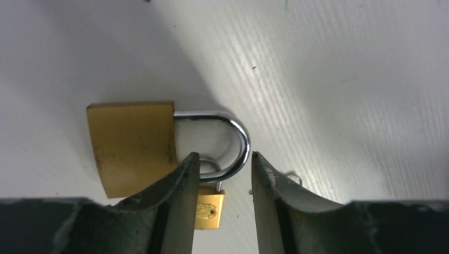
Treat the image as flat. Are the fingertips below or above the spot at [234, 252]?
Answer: above
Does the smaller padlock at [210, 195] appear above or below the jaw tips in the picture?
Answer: below
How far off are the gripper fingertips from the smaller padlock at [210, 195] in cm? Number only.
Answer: 3.8
